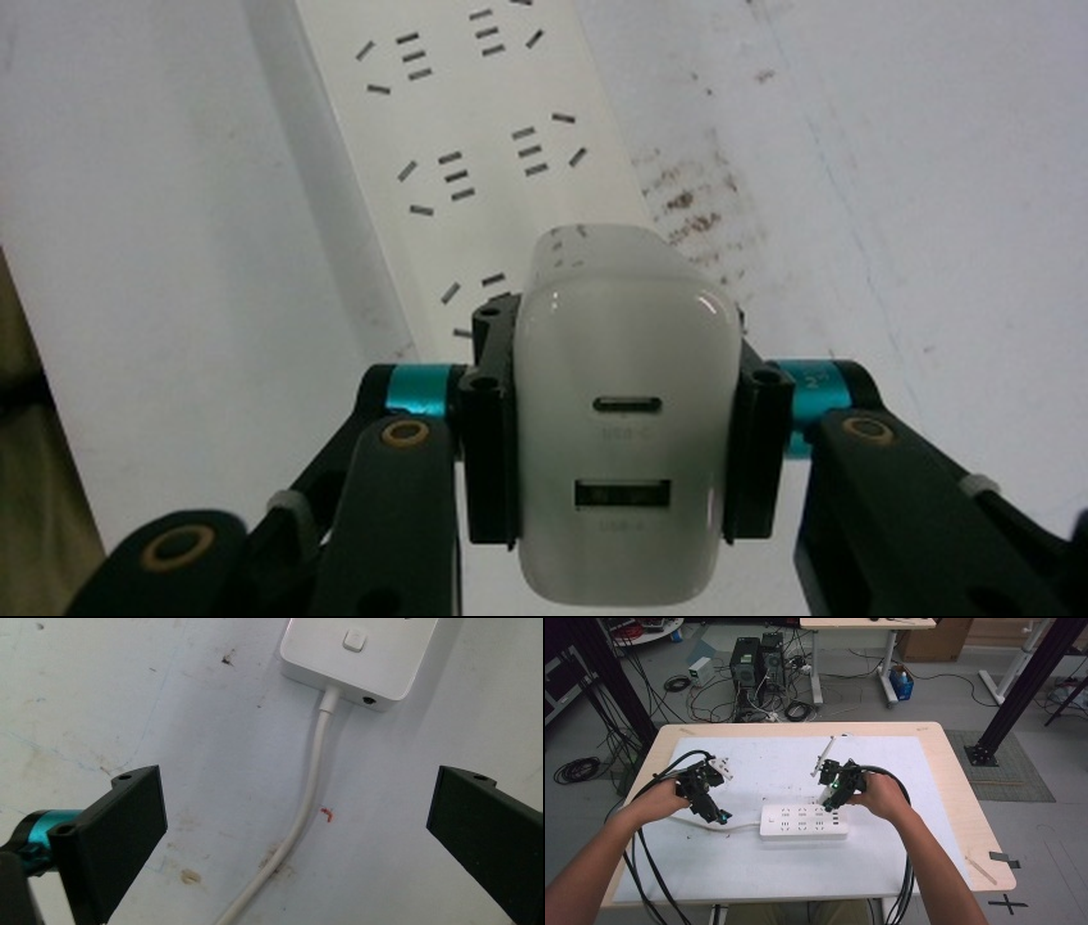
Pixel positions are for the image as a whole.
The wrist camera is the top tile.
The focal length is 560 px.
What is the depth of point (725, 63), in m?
0.216
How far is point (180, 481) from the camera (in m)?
0.199
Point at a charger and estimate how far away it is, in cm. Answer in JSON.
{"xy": [629, 445], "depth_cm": 7.7}
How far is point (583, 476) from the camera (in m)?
0.079
